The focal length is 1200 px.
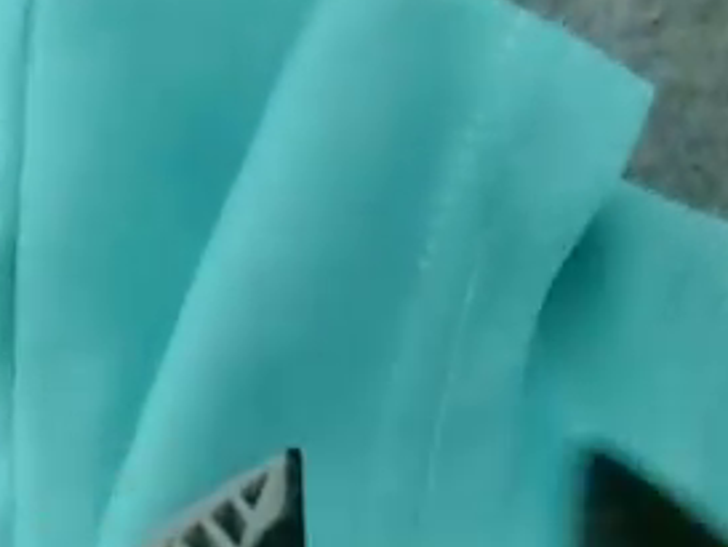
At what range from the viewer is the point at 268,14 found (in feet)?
0.48

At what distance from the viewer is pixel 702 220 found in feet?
0.46

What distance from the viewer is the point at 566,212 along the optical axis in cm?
14.0

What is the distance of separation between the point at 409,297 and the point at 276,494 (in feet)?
0.11

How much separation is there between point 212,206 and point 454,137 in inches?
1.22

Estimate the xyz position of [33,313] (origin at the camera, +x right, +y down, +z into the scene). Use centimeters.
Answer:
(-4.1, 0.5, 14.9)

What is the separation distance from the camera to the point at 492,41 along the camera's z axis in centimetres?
14.0

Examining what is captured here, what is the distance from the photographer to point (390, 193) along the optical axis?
0.14m

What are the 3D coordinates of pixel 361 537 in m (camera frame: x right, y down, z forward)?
(0.000, 0.032, 0.144)

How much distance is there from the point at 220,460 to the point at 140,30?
53mm

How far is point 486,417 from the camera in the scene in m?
0.14

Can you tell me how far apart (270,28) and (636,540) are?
0.07m

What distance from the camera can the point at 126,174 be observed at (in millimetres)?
148

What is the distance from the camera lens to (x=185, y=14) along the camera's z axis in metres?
0.15

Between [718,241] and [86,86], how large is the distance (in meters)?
0.08

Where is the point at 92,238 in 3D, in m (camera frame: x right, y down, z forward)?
(-0.033, -0.004, 0.148)

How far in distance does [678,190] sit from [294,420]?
5.3 centimetres

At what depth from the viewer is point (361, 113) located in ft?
0.46
